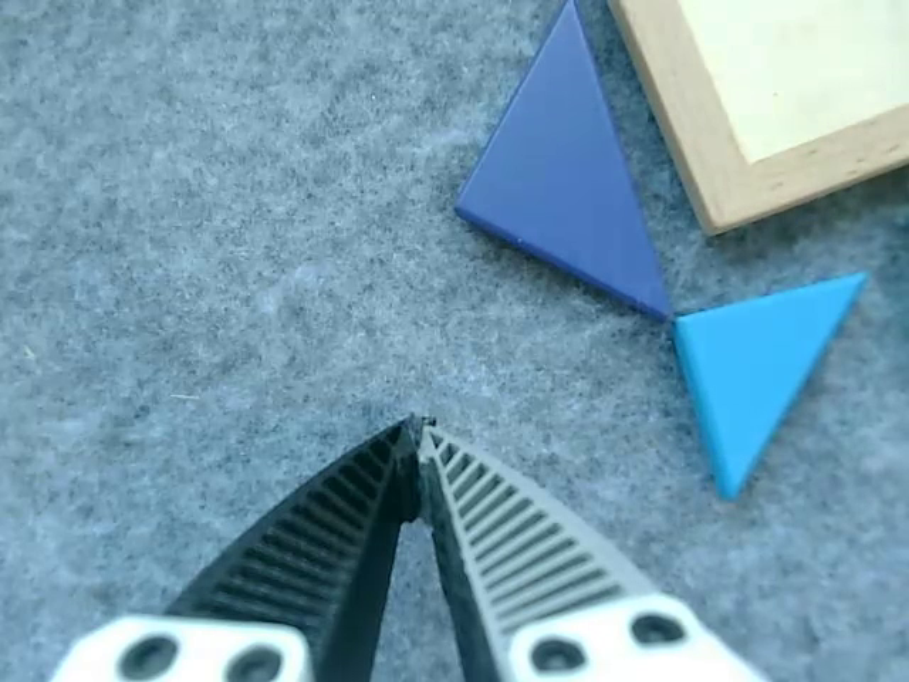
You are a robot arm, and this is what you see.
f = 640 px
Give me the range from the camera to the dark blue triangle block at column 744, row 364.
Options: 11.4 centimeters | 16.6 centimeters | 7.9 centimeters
11.4 centimeters
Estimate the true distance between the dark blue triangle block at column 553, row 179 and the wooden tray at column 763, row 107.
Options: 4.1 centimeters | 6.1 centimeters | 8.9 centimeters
4.1 centimeters
